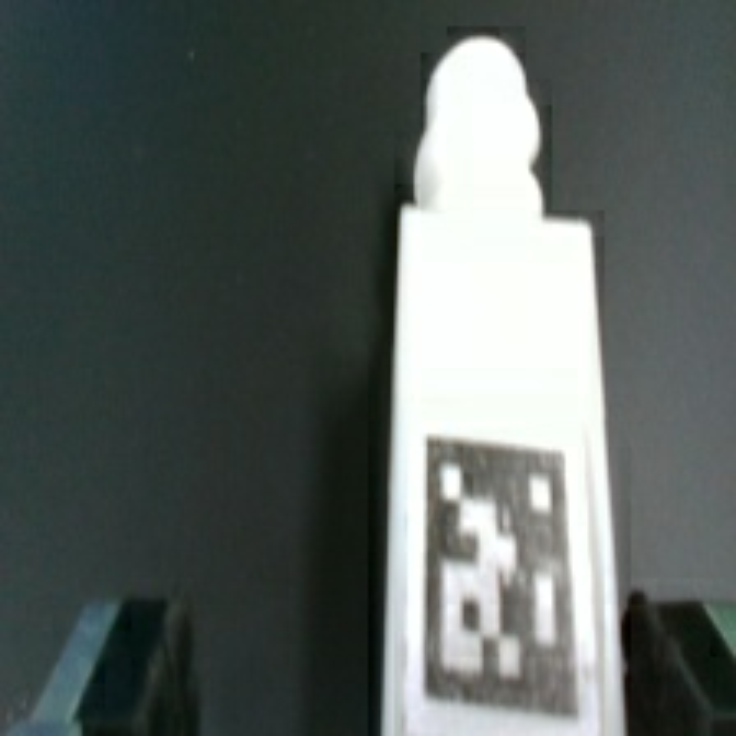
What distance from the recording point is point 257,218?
119 millimetres

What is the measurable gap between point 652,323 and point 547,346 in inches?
1.92

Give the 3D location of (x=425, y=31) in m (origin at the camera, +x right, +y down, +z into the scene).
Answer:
(0.013, -0.047, 0.132)

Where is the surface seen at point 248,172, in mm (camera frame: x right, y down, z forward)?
(-29, -25, 122)

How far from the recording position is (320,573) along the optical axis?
0.327ft

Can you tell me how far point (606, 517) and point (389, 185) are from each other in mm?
67

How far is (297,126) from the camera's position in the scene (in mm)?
125

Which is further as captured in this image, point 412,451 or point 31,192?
point 31,192

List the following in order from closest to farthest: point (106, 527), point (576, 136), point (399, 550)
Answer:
point (399, 550), point (106, 527), point (576, 136)

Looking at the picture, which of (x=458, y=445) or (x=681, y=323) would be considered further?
(x=681, y=323)

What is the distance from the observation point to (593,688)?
67 millimetres

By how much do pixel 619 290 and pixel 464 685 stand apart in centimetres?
7.2

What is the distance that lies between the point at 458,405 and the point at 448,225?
18mm

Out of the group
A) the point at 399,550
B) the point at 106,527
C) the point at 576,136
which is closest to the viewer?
the point at 399,550

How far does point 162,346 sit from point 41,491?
28 mm

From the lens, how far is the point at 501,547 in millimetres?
71

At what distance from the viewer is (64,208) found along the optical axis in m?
0.120

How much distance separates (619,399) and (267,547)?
2.91 inches

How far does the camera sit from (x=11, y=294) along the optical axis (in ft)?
0.375

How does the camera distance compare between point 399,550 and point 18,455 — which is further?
point 18,455

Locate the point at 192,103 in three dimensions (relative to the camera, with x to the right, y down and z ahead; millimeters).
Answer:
(-44, -35, 127)

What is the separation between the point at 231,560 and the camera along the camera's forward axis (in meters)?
0.100

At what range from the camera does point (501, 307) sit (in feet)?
0.263
